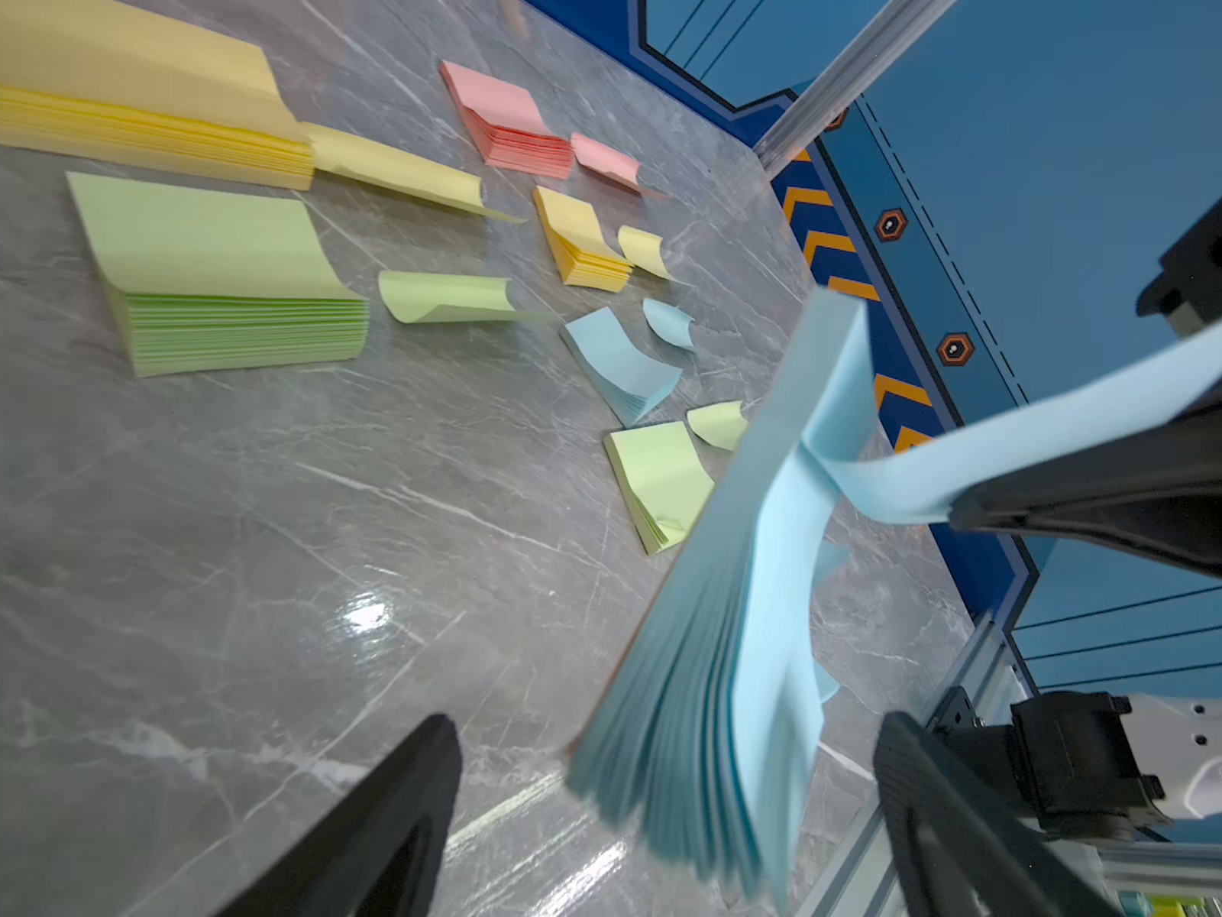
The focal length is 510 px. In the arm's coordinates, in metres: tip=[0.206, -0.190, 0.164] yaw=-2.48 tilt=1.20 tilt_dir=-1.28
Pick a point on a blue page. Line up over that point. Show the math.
Blue page: pixel (1058, 429)
Going straight down, the gripper lands at: (390, 780)
Offset right in the image ≈ 0.027 m
Offset up in the image ≈ 0.041 m
Image right, in the arm's axes = (cos(yaw), sin(yaw)) = (cos(-2.48), sin(-2.48)) = (-0.789, -0.614)
Image up, in the arm's axes = (-sin(yaw), cos(yaw)) = (0.614, -0.789)
Move = offset right × image right + offset up × image up = 0.027 × (-0.789, -0.614) + 0.041 × (0.614, -0.789) = (0.004, -0.049) m
Target = tip + move = (0.206, -0.190) + (0.004, -0.049) = (0.210, -0.239) m
Length of the move = √(0.004² + (-0.049)²) = 0.049 m
Lined up to begin with (within 0.02 m)? 0.049 ≥ 0.02, so no
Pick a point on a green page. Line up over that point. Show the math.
Green page: pixel (446, 296)
Going straight down, the gripper lands at: (390, 780)
Offset right in the image ≈ -0.035 m (as if seen from straight overhead; perspective puts the point's pixel right of the landing spot)
Offset up in the image ≈ 0.209 m
Image right, in the arm's axes = (cos(yaw), sin(yaw)) = (cos(-2.48), sin(-2.48)) = (-0.789, -0.614)
Image up, in the arm's axes = (-sin(yaw), cos(yaw)) = (0.614, -0.789)
Move = offset right × image right + offset up × image up = -0.035 × (-0.789, -0.614) + 0.209 × (0.614, -0.789) = (0.156, -0.143) m
Target = tip + move = (0.206, -0.190) + (0.156, -0.143) = (0.362, -0.333) m
Length of the move = √(0.156² + (-0.143)²) = 0.212 m
Lined up to begin with (within 0.02 m)? 0.212 ≥ 0.02, so no
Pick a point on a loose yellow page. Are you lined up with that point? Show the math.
Loose yellow page: pixel (406, 171)
Going straight down, the gripper lands at: (390, 780)
Offset right in the image ≈ -0.075 m (as if seen from straight overhead; perspective puts the point's pixel right of the landing spot)
Offset up in the image ≈ 0.280 m
Image right, in the arm's axes = (cos(yaw), sin(yaw)) = (cos(-2.48), sin(-2.48)) = (-0.789, -0.614)
Image up, in the arm's axes = (-sin(yaw), cos(yaw)) = (0.614, -0.789)
Move = offset right × image right + offset up × image up = -0.075 × (-0.789, -0.614) + 0.280 × (0.614, -0.789) = (0.231, -0.175) m
Target = tip + move = (0.206, -0.190) + (0.231, -0.175) = (0.437, -0.365) m
Length of the move = √(0.231² + (-0.175)²) = 0.290 m
Lined up (within 0.02 m)? 0.290 ≥ 0.02, so no
